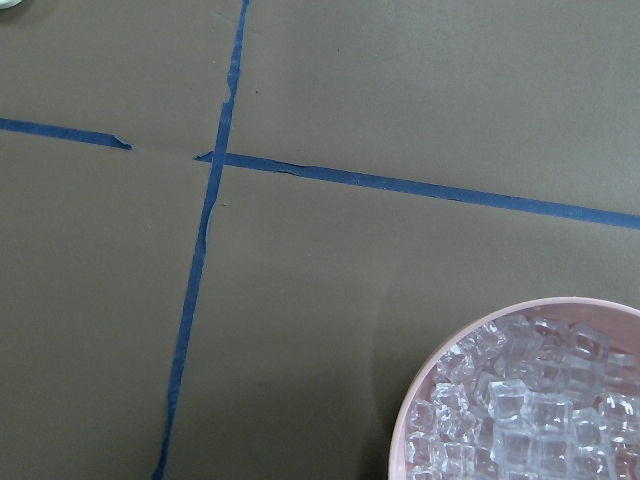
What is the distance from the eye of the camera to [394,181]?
36.6cm

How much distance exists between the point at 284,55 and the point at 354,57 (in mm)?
57

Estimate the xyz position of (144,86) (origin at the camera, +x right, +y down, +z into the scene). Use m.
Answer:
(-0.147, -0.126, 0.384)

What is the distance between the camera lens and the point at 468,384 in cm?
30.3

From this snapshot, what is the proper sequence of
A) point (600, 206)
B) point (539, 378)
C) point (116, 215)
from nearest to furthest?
1. point (539, 378)
2. point (600, 206)
3. point (116, 215)

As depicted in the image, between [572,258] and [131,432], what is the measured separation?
1.219ft

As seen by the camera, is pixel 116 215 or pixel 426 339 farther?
pixel 116 215

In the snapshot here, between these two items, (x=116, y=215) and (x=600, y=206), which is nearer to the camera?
(x=600, y=206)

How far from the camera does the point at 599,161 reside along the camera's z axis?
0.356 metres

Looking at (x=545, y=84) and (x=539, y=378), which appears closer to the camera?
(x=539, y=378)

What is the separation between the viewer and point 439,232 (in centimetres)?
36.1

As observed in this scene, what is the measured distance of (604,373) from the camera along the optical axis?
0.298 m

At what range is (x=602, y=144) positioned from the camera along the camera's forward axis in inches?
14.03

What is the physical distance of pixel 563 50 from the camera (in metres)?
0.362

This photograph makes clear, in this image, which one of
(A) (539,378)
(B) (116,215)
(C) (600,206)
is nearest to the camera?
(A) (539,378)

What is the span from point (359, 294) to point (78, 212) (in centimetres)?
24.1

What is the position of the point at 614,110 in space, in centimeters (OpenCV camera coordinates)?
(22.7, -9.9, 35.7)

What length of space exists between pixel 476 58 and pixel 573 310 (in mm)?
209

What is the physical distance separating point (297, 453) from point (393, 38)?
337mm

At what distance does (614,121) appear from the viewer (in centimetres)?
35.7

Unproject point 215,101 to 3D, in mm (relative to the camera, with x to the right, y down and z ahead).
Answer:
(-87, -112, 379)

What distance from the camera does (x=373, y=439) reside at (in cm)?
35.5

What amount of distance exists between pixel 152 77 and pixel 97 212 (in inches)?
4.76
